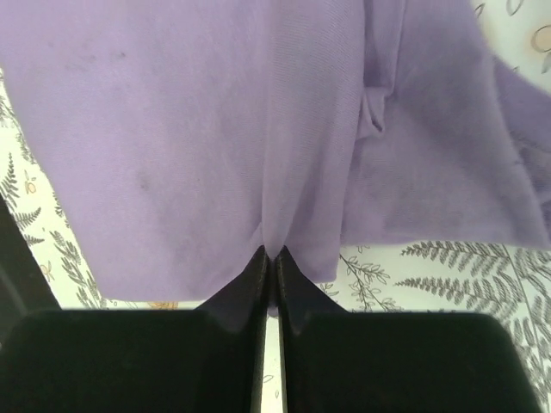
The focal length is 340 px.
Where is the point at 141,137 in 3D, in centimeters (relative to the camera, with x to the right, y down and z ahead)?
(-6.4, -3.5, 16.2)

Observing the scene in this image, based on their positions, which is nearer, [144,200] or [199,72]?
[199,72]

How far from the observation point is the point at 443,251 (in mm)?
160

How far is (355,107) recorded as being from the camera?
0.428ft

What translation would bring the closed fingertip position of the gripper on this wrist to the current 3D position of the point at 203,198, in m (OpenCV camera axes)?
(-0.035, -0.025, 0.019)

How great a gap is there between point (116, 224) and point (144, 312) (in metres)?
0.167

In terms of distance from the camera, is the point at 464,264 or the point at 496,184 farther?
the point at 464,264

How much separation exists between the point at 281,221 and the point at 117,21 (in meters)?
0.110

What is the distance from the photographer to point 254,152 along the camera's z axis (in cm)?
15.4

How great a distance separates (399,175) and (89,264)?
181 millimetres

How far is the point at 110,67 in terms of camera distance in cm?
15.1

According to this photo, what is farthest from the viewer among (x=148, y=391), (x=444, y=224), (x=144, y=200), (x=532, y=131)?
(x=144, y=200)

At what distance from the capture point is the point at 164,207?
175 mm

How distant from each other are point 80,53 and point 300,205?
0.121m

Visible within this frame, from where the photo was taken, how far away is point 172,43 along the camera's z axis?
0.141 meters

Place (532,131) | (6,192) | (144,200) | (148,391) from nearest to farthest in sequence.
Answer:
(148,391) → (532,131) → (144,200) → (6,192)

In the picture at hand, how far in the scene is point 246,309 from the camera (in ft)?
0.265

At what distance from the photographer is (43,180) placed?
0.240 m

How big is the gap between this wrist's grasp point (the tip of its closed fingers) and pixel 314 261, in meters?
0.025

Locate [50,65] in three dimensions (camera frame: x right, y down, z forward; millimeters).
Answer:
(-107, -68, 158)

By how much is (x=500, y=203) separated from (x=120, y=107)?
0.567ft

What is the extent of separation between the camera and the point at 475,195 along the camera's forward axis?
14.1cm

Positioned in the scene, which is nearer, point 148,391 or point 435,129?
point 148,391

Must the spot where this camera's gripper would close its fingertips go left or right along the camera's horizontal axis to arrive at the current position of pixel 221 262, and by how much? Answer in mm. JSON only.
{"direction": "left", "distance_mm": 27}

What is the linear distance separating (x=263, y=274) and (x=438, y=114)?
0.094 meters

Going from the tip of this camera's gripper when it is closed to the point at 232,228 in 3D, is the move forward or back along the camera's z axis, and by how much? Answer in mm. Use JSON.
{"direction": "forward", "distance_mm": 22}

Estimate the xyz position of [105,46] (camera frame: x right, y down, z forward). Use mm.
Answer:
(-75, -72, 148)
